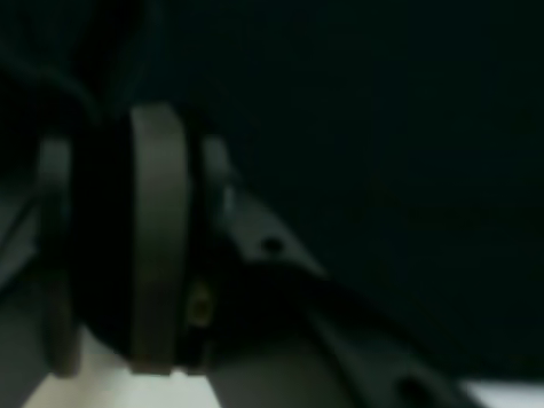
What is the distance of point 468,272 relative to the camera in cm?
15.0

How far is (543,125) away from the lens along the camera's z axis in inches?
6.48

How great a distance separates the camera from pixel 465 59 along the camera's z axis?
165mm

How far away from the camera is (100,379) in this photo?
12.6 cm

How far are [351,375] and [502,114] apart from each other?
0.366ft

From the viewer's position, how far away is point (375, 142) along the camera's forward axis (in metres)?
0.15

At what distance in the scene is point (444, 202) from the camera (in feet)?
0.50

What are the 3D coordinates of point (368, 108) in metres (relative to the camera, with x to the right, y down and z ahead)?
(0.021, -0.023, 0.154)

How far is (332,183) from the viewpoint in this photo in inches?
5.78

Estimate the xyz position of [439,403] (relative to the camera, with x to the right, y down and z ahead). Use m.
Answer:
(0.016, 0.020, 0.067)

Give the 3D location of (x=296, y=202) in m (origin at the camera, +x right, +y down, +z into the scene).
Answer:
(0.004, 0.000, 0.144)

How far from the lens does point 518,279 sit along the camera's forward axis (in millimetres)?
152

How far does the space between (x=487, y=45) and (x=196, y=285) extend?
107 mm

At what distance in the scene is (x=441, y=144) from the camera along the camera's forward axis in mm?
156
